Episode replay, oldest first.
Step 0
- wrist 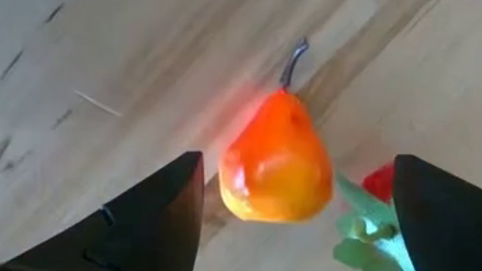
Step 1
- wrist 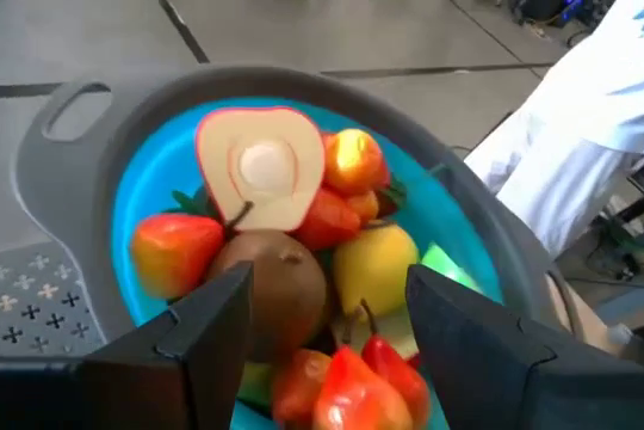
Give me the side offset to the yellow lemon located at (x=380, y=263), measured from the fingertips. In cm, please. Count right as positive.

3.0

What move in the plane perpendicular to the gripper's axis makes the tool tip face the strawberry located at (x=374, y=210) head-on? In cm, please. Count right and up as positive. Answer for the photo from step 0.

[2.7, -2.4]

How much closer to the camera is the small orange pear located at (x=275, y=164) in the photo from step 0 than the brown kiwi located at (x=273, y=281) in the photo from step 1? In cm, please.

2.8

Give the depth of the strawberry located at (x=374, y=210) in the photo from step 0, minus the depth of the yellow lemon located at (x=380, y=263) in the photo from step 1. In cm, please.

-3.9

